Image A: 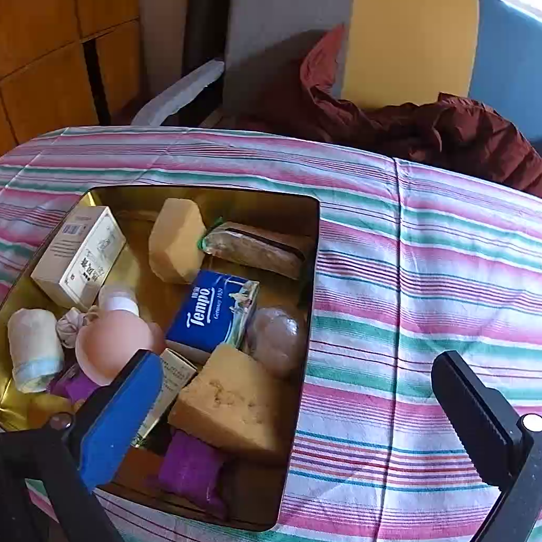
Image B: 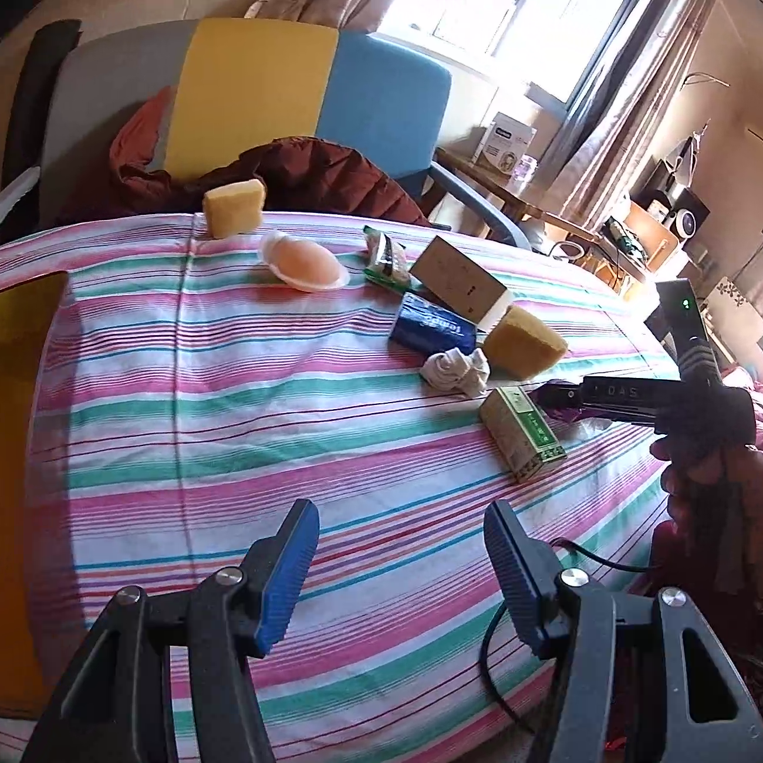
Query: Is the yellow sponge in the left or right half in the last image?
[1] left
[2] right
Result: [2] right
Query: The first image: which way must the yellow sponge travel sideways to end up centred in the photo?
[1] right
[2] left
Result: [1] right
